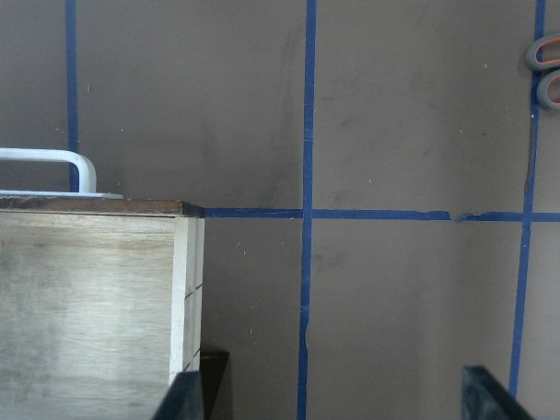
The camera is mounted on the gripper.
how far left right up down to get on the handle at <539, 43>
[centimeters] Answer in a sentence.
Translate 23.2 cm to the right and 21.0 cm up.

How far should the end effector advance along its axis to be level with the handle at <539, 43>? [centimeters] Answer in a sentence.
I'd say 29.8 cm.

